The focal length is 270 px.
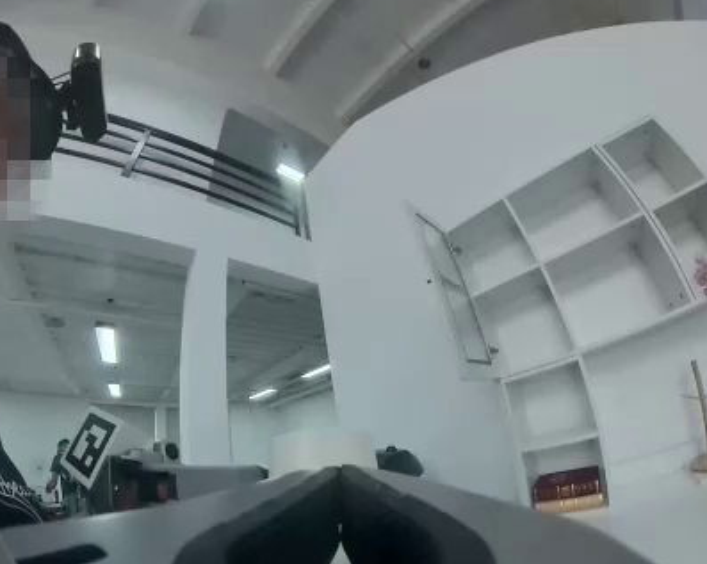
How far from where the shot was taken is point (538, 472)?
736 millimetres

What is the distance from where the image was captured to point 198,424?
3.406ft

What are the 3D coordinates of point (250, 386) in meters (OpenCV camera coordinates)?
(-2.289, 2.255, 5.351)

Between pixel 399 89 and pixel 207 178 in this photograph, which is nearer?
pixel 207 178

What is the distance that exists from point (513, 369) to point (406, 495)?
117.0cm

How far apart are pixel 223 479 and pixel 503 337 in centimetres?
118.8

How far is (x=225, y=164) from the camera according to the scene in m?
2.632

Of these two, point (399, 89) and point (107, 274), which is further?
point (399, 89)

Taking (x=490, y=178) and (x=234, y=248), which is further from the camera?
(x=234, y=248)

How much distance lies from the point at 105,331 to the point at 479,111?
3.318m

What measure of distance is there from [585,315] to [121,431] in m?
1.293

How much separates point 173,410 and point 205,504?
6811 millimetres

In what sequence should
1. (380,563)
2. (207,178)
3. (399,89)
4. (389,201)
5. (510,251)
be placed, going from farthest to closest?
(399,89)
(207,178)
(389,201)
(510,251)
(380,563)

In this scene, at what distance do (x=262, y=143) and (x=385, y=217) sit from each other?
260.7cm

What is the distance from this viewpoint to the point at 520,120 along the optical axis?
1265 millimetres

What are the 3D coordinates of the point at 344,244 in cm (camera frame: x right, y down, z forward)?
(-6.6, -28.4, 205.3)

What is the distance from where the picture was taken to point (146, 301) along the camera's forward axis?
2.246 metres

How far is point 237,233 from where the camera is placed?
1828 millimetres

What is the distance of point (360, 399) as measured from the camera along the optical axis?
152.7 centimetres

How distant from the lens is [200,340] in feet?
4.146

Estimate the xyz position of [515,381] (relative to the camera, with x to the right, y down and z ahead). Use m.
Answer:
(0.645, 0.368, 0.921)

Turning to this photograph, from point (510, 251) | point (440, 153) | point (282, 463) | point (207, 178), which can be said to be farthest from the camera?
point (207, 178)

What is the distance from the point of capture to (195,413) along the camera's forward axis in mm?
1056
